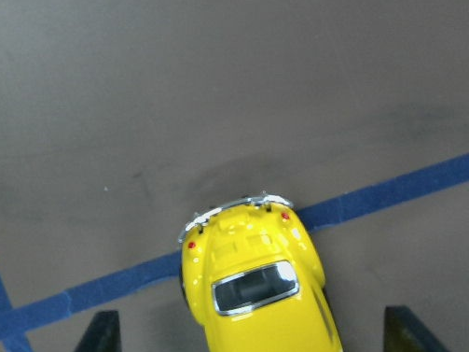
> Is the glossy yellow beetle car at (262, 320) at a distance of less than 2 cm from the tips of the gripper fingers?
No
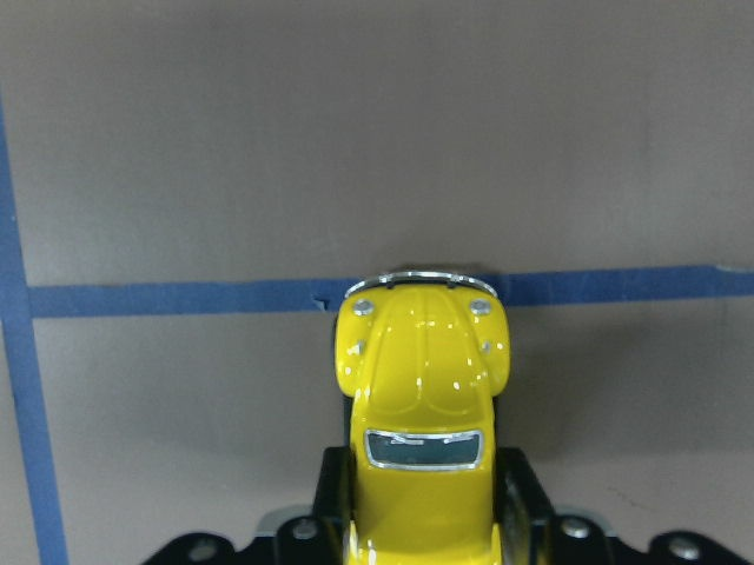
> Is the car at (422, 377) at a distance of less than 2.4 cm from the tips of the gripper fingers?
No
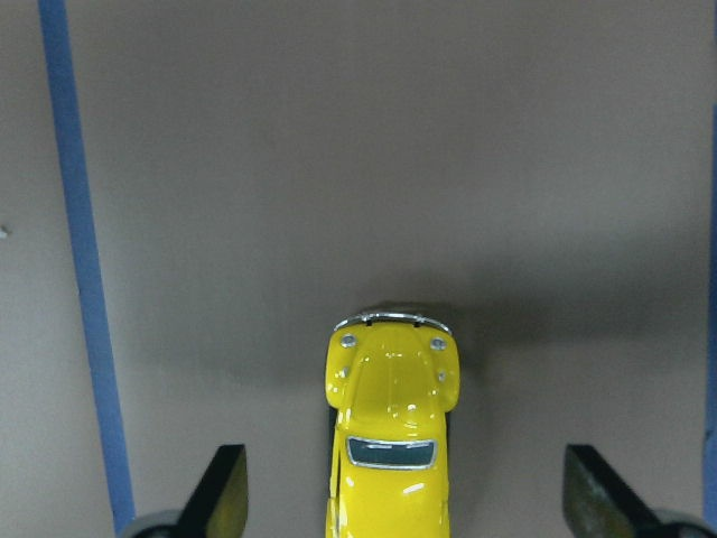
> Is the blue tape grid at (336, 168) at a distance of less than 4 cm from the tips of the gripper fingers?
No
